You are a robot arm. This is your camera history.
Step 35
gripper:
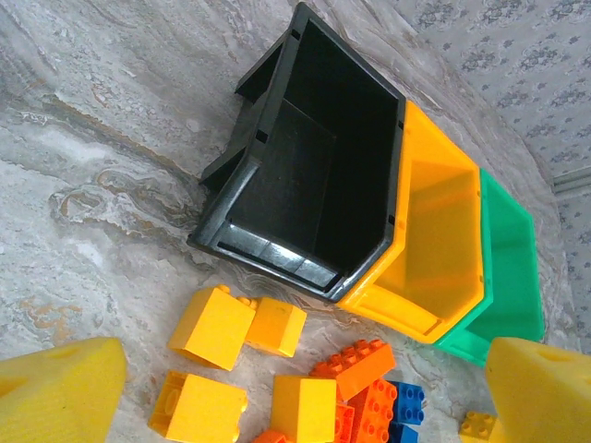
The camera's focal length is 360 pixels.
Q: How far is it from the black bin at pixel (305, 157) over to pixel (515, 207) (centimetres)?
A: 25.6 centimetres.
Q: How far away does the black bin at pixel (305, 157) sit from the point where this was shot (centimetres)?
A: 32.8 centimetres.
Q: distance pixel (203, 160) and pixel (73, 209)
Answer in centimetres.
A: 9.3 centimetres.
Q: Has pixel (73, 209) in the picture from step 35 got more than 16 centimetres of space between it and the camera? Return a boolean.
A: True
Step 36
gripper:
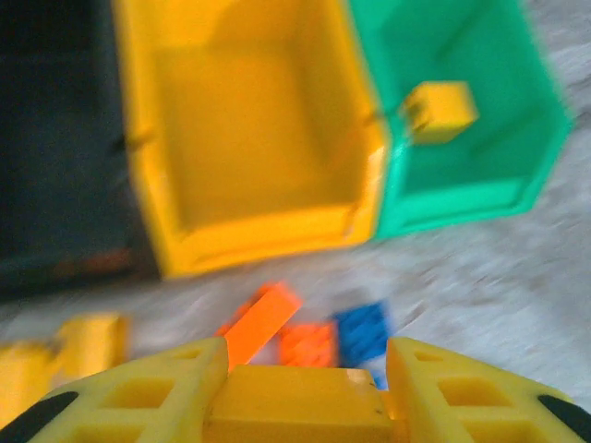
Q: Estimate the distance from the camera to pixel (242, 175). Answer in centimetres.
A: 24.7 centimetres.
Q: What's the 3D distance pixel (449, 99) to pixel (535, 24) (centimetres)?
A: 17.7 centimetres.
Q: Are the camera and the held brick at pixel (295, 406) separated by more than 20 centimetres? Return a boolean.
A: False
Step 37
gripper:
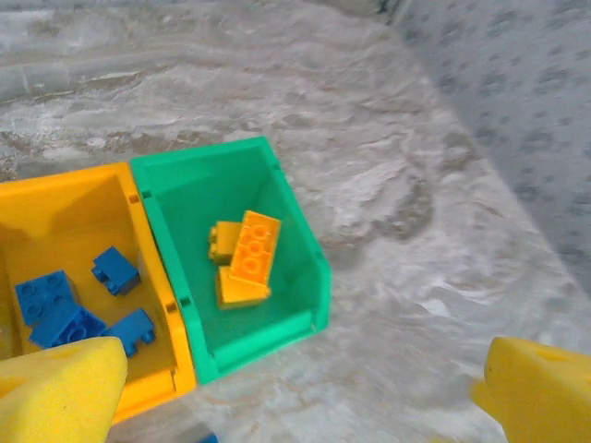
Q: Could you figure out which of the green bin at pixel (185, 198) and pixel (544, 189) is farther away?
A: Pixel (544, 189).
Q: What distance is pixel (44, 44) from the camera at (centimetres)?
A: 39.3 centimetres.
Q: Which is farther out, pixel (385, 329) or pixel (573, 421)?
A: Pixel (385, 329).
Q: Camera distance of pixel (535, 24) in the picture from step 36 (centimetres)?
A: 34.1 centimetres.
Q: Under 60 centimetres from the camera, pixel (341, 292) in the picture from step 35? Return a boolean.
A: True
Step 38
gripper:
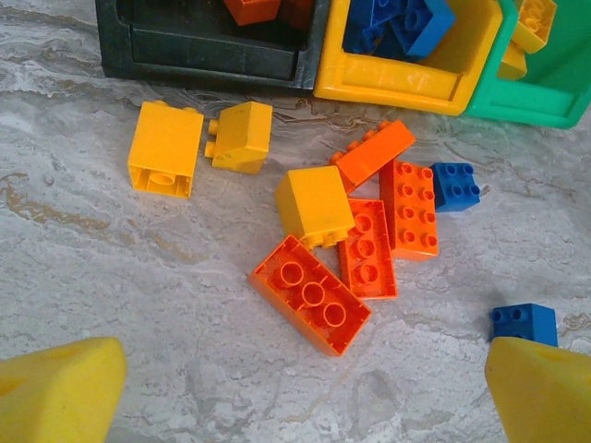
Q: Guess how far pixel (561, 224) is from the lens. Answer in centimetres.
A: 30.8 centimetres.
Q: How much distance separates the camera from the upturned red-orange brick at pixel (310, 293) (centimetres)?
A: 20.2 centimetres.
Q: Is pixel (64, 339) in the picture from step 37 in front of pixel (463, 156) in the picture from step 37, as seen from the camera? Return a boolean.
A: True
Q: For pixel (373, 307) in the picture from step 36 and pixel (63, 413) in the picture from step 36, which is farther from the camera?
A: Pixel (373, 307) in the picture from step 36.
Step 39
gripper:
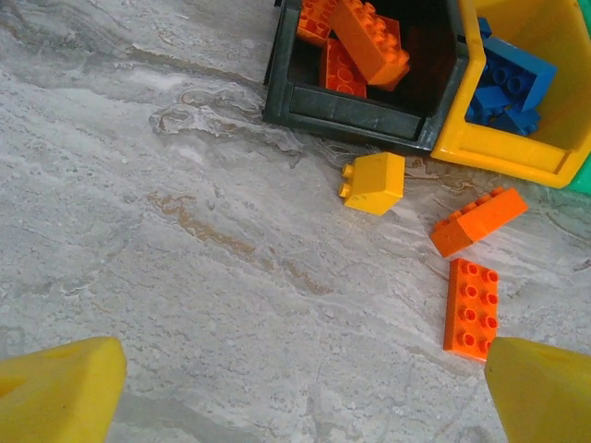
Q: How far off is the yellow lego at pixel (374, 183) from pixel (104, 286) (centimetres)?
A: 16.9 centimetres.
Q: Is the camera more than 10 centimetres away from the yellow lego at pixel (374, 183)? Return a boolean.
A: True
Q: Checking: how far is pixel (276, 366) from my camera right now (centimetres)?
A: 20.0 centimetres.
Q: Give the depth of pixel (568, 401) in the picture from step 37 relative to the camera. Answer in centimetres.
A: 6.6 centimetres.
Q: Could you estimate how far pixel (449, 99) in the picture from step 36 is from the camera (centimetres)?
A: 25.5 centimetres.
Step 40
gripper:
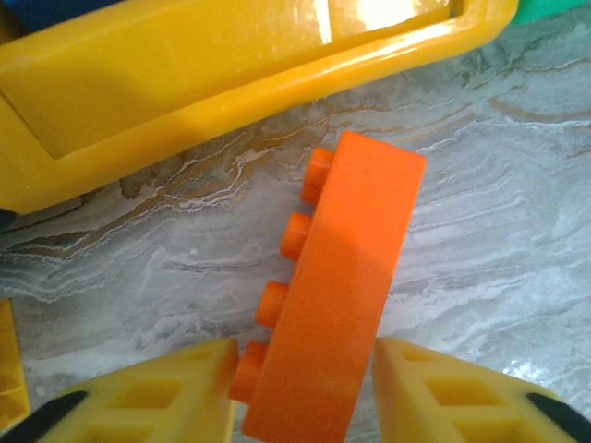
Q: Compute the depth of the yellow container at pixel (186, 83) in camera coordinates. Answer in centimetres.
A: 6.9 centimetres.
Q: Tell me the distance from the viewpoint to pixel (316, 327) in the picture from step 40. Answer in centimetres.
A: 6.8 centimetres.
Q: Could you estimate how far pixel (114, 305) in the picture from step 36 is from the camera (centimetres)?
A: 21.5 centimetres.
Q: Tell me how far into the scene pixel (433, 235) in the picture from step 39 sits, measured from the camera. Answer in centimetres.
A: 25.9 centimetres.
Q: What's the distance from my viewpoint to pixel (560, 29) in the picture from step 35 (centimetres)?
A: 51.0 centimetres.
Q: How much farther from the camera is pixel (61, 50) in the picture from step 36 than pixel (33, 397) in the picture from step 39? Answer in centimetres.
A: 18.0 centimetres.
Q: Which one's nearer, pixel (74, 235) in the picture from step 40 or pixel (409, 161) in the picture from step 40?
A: Pixel (409, 161) in the picture from step 40.
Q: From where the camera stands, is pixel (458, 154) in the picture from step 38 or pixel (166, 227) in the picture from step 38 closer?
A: Pixel (166, 227) in the picture from step 38.
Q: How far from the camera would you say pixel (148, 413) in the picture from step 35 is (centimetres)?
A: 20.4 centimetres.
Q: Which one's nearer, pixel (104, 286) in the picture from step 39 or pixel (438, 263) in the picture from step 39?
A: Pixel (104, 286) in the picture from step 39.
